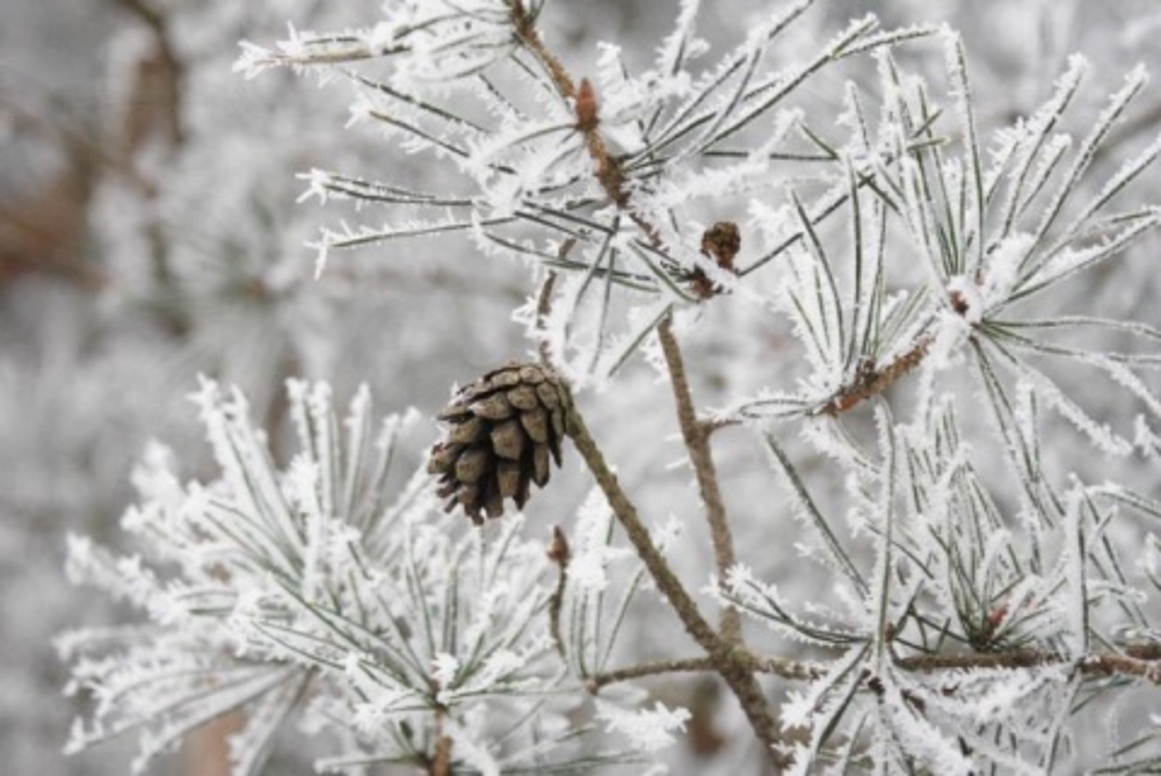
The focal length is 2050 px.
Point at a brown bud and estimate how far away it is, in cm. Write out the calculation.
Position in the image: (719, 252)
Opposite edges: (702, 298), (731, 221)
Size in pixels = √((731 − 702)² + (298 − 221)²) = 82 px
Physical size ≈ 2.0 cm
Depth = focal length × physical size / size in pixels = 2050 × 2.0 / 82 = 50.0 cm
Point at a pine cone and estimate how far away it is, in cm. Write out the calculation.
Position in the image: (499, 438)
Opposite edges: (448, 511), (547, 368)
Size in pixels = √((547 − 448)² + (511 − 368)²) = 174 px
Physical size ≈ 4.1 cm
Depth = focal length × physical size / size in pixels = 2050 × 4.1 / 174 = 48.3 cm
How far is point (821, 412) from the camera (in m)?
0.509
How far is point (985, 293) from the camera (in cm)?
47.8
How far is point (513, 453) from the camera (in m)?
0.481
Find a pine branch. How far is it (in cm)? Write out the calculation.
Position in the image: (676, 591)
Opposite edges: (569, 417), (782, 765)
Size in pixels = √((782 − 569)² + (765 − 417)²) = 408 px
Physical size ≈ 10.5 cm
Depth = focal length × physical size / size in pixels = 2050 × 10.5 / 408 = 52.8 cm
